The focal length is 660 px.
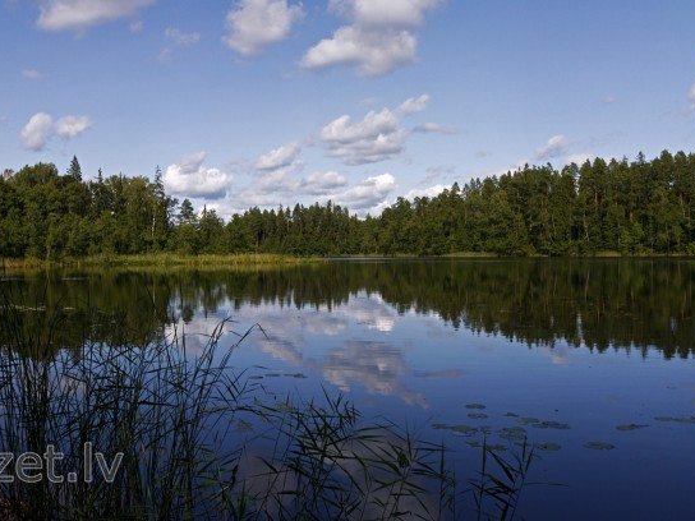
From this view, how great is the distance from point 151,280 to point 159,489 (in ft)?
118

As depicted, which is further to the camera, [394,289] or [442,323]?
[394,289]

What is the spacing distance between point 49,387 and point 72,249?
66370mm

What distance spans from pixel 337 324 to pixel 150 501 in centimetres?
1384

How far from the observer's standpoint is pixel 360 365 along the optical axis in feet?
37.6

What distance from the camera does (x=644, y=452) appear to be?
649cm

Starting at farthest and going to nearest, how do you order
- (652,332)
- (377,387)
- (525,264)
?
(525,264), (652,332), (377,387)

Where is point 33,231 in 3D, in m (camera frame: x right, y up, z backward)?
(-29.88, 2.75, -64.35)

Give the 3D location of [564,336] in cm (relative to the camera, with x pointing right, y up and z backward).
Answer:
(480, -168, -1451)

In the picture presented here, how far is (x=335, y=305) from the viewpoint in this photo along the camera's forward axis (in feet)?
77.4

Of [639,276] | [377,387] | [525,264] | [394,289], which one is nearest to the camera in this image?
[377,387]

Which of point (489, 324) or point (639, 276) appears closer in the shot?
point (489, 324)

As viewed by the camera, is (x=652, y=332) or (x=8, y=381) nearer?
(x=8, y=381)

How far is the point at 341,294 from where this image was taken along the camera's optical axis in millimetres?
28930

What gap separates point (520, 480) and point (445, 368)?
17.8 feet

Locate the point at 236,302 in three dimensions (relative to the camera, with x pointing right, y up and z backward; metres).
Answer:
(-4.12, -1.56, -25.03)

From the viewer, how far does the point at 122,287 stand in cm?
3178

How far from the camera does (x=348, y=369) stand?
1109cm

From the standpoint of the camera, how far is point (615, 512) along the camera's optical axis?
515 cm

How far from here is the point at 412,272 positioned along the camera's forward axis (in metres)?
50.0

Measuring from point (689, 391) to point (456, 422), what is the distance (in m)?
3.79

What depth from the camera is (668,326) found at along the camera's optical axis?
16.0m

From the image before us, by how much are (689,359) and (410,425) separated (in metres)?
6.63
